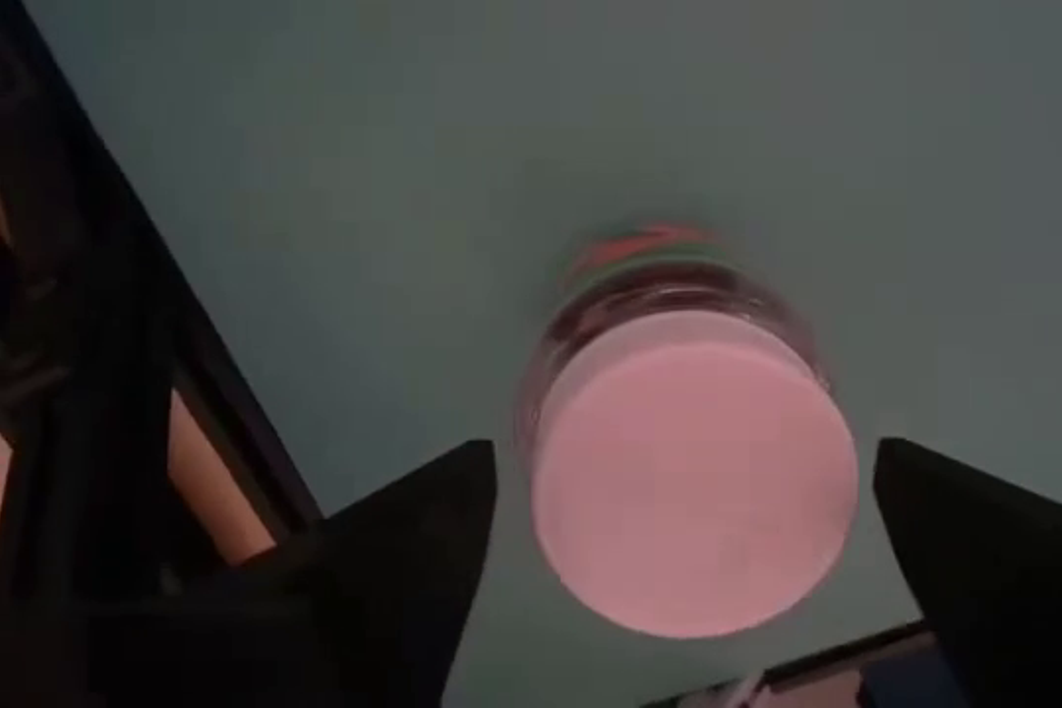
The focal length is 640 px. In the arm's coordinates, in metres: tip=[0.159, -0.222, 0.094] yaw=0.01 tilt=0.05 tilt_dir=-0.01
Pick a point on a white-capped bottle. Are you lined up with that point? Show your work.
White-capped bottle: pixel (687, 490)
Where the gripper would land: (687, 470)
Offset right in the picture: about -0.003 m
Offset up in the picture: about 0.008 m, ignoring height (the point only appears below the landing spot because of the viewpoint)
Picture right, in the arm's axes = (cos(yaw), sin(yaw)) = (cos(0.01), sin(0.01)) = (1.000, 0.010)
Picture up, in the arm's axes = (-sin(yaw), cos(yaw)) = (-0.010, 1.000)
Move = offset right * picture right + offset up * picture up = -0.003 * (1.000, 0.010) + 0.008 * (-0.010, 1.000) = (-0.003, 0.008) m
New position = tip + move = (0.159, -0.222) + (-0.003, 0.008) = (0.156, -0.214) m
Distance to move = sqrt((-0.003)^2 + 0.008^2) = 0.009 m
Lined up (within 0.02 m)? 0.009 < 0.02, so yes
